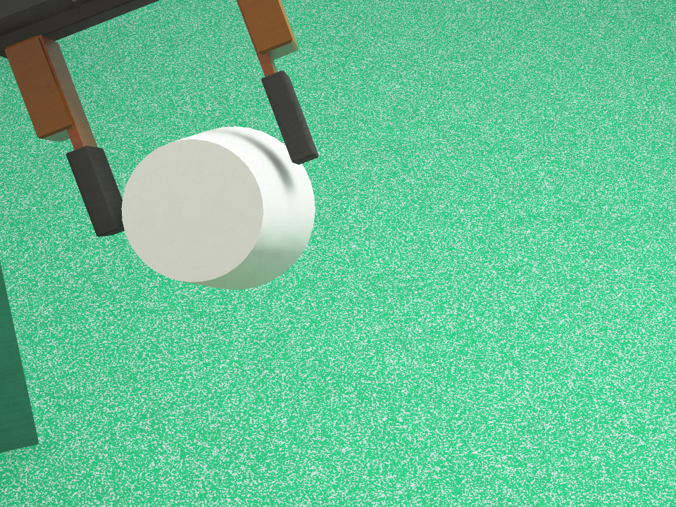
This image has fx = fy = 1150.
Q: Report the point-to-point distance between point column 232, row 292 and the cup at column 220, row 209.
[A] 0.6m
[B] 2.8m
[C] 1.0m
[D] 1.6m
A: D
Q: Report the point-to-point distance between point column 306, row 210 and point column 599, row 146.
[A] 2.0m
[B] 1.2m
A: A
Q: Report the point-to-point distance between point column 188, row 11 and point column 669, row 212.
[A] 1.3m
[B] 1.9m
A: A
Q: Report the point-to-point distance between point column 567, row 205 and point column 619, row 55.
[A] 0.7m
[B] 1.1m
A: A
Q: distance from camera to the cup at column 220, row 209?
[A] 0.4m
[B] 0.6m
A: A
